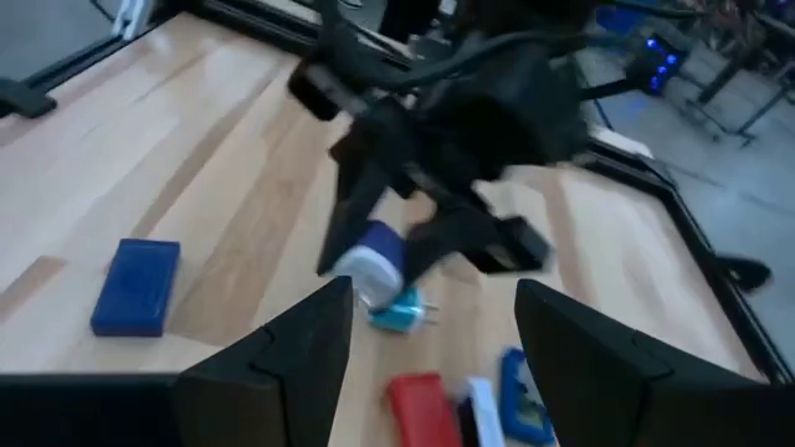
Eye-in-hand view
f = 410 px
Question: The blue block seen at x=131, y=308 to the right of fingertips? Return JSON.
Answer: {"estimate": false}

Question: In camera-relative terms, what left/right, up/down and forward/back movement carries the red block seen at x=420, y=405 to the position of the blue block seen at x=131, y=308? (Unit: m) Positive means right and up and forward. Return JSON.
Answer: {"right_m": -0.17, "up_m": 0.06, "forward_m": -0.02}

